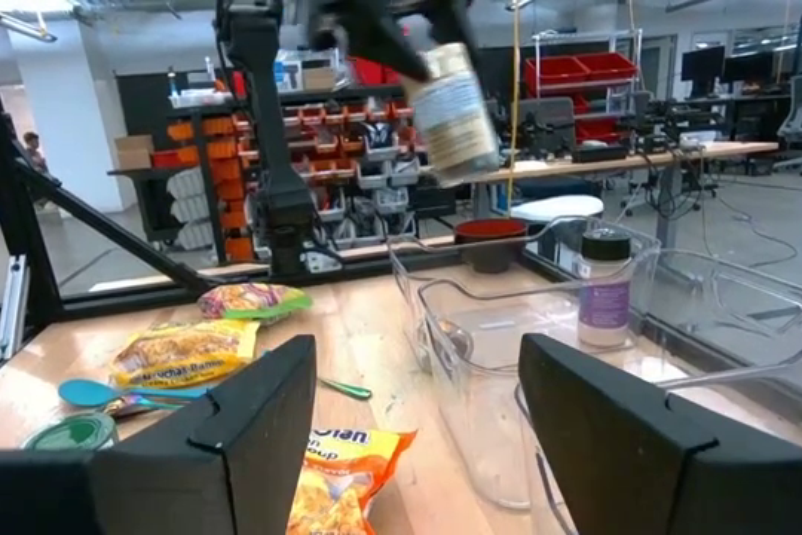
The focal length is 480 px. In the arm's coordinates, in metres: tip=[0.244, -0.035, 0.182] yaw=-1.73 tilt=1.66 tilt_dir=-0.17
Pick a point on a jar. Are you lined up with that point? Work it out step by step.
Jar: pixel (453, 109)
Where the gripper would land if lowered straight down: below the picture
Error right in the picture ≈ 0.051 m
Error up in the picture ≈ 0.243 m
Picture right, in the arm's axes = (cos(yaw), sin(yaw)) = (cos(-1.73), sin(-1.73)) = (-0.159, -0.987)
Picture up, in the arm's axes = (-sin(yaw), cos(yaw)) = (0.987, -0.159)
Move = error right × picture right + error up × picture up = 0.051 × (-0.159, -0.987) + 0.243 × (0.987, -0.159) = (0.232, -0.089) m
New position = tip + move = (0.244, -0.035) + (0.232, -0.089) = (0.476, -0.124) m
Distance to move = √(0.232² + (-0.089)²) = 0.248 m
Lined up (within 0.02 m)? 0.248 ≥ 0.02, so no
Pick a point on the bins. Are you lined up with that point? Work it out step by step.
Bins: pixel (484, 399)
Where the gripper would land if lowered straight down: below the picture
Error right in the picture ≈ 0.047 m
Error up in the picture ≈ 0.154 m
Picture right, in the arm's axes = (cos(yaw), sin(yaw)) = (cos(-1.73), sin(-1.73)) = (-0.159, -0.987)
Picture up, in the arm's axes = (-sin(yaw), cos(yaw)) = (0.987, -0.159)
Move = error right × picture right + error up × picture up = 0.047 × (-0.159, -0.987) + 0.154 × (0.987, -0.159) = (0.145, -0.071) m
New position = tip + move = (0.244, -0.035) + (0.145, -0.071) = (0.389, -0.106) m
Distance to move = √(0.145² + (-0.071)²) = 0.161 m
Lined up (within 0.02 m)? 0.161 ≥ 0.02, so no
